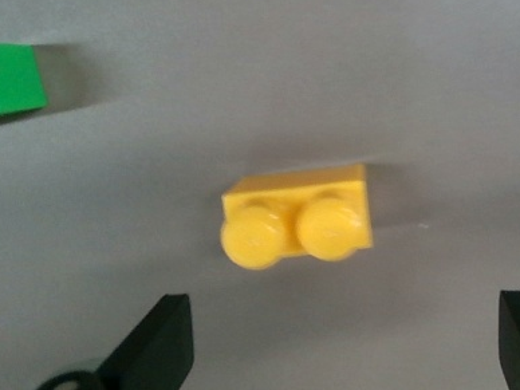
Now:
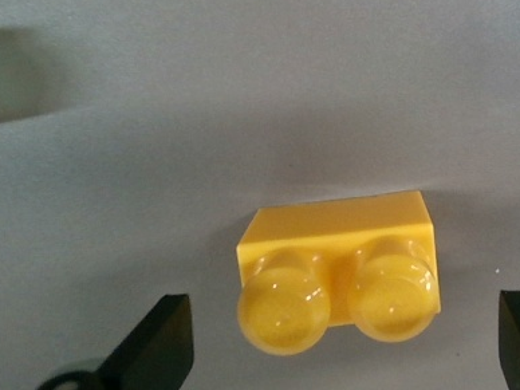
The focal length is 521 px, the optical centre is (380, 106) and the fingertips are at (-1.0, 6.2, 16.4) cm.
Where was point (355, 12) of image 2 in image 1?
[313, 30]
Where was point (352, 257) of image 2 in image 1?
[304, 203]
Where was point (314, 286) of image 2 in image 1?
[275, 219]
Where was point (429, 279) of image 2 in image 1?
[358, 219]
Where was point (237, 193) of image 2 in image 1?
[226, 165]
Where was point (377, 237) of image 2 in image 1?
[322, 190]
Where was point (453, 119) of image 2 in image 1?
[387, 110]
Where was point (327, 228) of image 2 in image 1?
[288, 185]
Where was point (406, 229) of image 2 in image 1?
[344, 185]
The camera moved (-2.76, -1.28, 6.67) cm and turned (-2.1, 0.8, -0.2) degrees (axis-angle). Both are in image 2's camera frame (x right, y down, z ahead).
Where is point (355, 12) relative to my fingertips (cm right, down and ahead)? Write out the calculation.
Match in image 1: (313, 30)
Lens distortion: small
Without the rotation = (313, 30) rotated by (2.1, -0.8, 0.2) degrees = (305, 10)
Parallax in x = 305 - 355 = -50 px
Pixels from centre = 305 - 380 = -75 px
Depth = (focal length * move right - pixels from centre * move ahead) / parallax = (521 * (-2.76) - (-75) * 6.67) / (-50) = (-1437.96 - (-500.25)) / (-50) = -937.71 / (-50) = 18.8 cm
Right of the camera = (x - centre x) * depth / focal length = (355 - 380) * 18.8 / 521 = -0.9 cm
Down from the camera = (y - centre y) * depth / focal length = (12 - 106) * 18.8 / 521 = -3.4 cm
From the fingertips = (right, down, depth) - fingertips = (-0.9, -3.4, 18.8) - (-1.0, 6.2, 16.4) = (0.1, -9.6, 2.4) cm
Would closing now pinch that exact spot? no
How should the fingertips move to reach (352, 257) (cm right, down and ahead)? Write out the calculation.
Match in image 1: (304, 203)
Lens distortion: small
Without the rotation = (304, 203) rotated by (2.1, -0.8, 0.2) degrees = (297, 183)
Parallax in y = 183 - 257 = -74 px
Pixels from centre = 183 - 106 = 77 px
Depth = (focal length * move down - pixels from centre * move ahead) / parallax = (521 * (-1.28) - 77 * 6.67) / (-74) = (-666.88 - 513.59) / (-74) = -1180.47 / (-74) = 16.0 cm
Right of the camera = (x - centre x) * depth / focal length = (352 - 380) * 16.0 / 521 = -0.9 cm
Down from the camera = (y - centre y) * depth / focal length = (257 - 106) * 16.0 / 521 = 4.6 cm
From the fingertips = (right, down, depth) - fingertips = (-0.9, 4.6, 16.0) - (-1.0, 6.2, 16.4) = (0.1, -1.6, -0.4) cm
Would closing now pinch that exact spot? maybe
